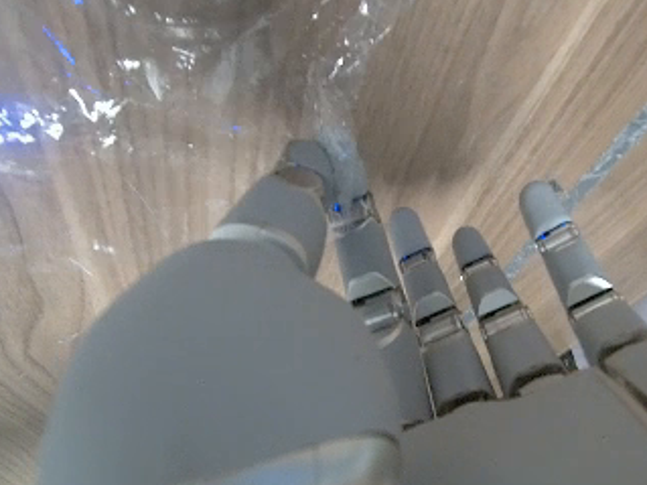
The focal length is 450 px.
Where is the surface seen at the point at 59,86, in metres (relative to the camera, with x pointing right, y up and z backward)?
(-0.073, 0.040, -0.150)

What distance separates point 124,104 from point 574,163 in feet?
0.684

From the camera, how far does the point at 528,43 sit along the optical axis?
0.165 meters

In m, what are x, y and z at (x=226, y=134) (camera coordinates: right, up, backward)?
(-0.033, 0.034, -0.174)

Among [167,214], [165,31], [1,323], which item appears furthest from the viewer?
[1,323]

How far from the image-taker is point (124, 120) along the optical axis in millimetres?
162

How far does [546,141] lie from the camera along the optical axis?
21.1 cm

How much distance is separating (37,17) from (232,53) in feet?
0.153

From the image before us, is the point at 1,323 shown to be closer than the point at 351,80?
No

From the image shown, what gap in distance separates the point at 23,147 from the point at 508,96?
172mm

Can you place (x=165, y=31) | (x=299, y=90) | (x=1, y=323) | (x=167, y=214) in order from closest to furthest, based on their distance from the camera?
1. (x=165, y=31)
2. (x=299, y=90)
3. (x=167, y=214)
4. (x=1, y=323)

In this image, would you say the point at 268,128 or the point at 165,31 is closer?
the point at 165,31

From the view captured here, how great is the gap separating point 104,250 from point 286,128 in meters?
0.093

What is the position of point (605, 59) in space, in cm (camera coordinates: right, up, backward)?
(11.8, 7.1, -17.8)

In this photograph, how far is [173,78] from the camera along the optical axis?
154 millimetres

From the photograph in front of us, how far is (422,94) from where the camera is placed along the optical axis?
175mm

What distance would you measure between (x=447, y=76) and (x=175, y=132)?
0.324 feet

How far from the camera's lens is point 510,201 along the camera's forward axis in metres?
0.246

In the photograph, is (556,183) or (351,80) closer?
(351,80)

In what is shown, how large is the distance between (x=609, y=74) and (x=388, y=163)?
103mm

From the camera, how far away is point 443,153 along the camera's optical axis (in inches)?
8.03

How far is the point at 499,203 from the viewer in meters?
0.246

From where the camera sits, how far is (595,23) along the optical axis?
16.4 cm
